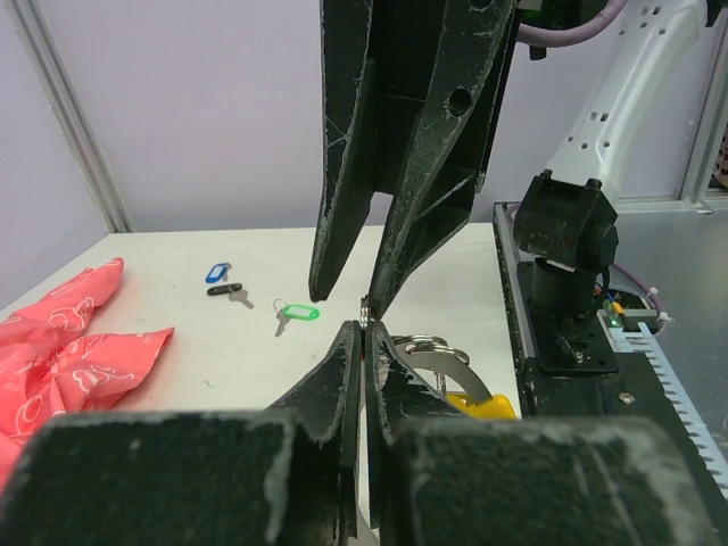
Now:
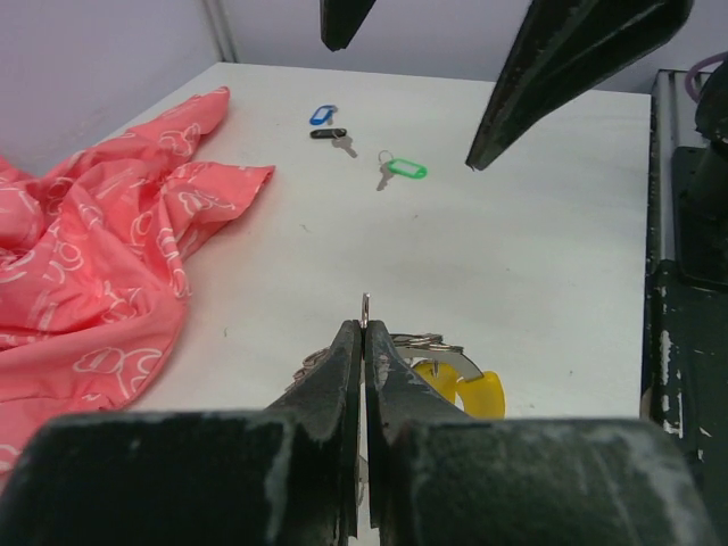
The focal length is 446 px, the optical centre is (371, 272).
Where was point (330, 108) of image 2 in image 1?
[224, 265]
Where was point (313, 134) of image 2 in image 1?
[209, 292]
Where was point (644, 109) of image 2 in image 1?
[489, 235]
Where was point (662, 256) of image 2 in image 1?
[525, 355]
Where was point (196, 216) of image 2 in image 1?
[92, 392]
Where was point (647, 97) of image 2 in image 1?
[490, 224]
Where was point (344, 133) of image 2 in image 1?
[239, 287]
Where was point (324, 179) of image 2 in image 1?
[224, 333]
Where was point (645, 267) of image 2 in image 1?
[514, 367]
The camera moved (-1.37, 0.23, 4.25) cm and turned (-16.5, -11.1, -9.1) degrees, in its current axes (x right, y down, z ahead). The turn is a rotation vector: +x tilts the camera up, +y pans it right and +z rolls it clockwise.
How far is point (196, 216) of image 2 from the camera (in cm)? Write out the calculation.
Same point in image 1: (92, 392)
Lens distortion: small
Corrected for the turn = (92, 392) rotated by (16.5, 11.1, 9.1) degrees = (201, 222)
Shift in y = 222 - 216 = 6 px, too small to triangulate
Estimated depth: about 40.6 cm
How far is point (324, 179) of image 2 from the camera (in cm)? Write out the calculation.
Same point in image 1: (224, 333)
Lens distortion: small
Corrected for the turn = (224, 333) rotated by (16.5, 11.1, 9.1) degrees = (317, 187)
Shift in y = 187 - 179 = 8 px, too small to triangulate
Estimated depth: about 50.6 cm
